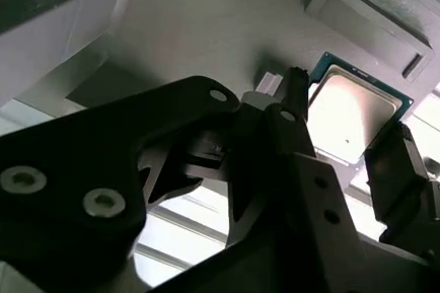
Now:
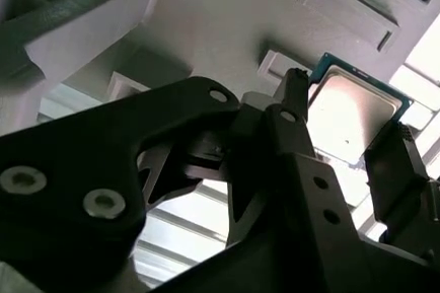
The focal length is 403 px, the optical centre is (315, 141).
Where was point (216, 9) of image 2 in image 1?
[201, 18]
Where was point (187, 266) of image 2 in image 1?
out of view
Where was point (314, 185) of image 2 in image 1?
on the gripper
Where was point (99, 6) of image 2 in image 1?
[23, 24]
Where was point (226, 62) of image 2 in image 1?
hidden
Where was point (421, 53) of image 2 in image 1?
out of view
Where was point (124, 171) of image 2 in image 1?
on the gripper
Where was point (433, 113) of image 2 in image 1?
out of view
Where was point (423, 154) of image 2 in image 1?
out of view
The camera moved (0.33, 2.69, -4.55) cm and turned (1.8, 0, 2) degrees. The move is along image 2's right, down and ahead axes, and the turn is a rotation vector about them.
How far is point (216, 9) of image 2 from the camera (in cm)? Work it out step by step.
In image 1: (201, 18)
Lens distortion: small
Without the rotation = (201, 18) rotated by (-1.8, 0, -2) degrees = (198, 36)
Shift in y = 36 - 9 = 27 px
Pixels from centre = 36 - 141 = -105 px
Depth = (focal length * move down - pixels from centre * move ahead) / shift = (403 * 2.69 - (-105) * (-4.55)) / 27 = (1084.07 - 477.75) / 27 = 606.32 / 27 = 22.5 cm
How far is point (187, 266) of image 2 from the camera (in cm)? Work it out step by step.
In image 1: out of view, so can't triangulate
Estimated depth: about 34.6 cm
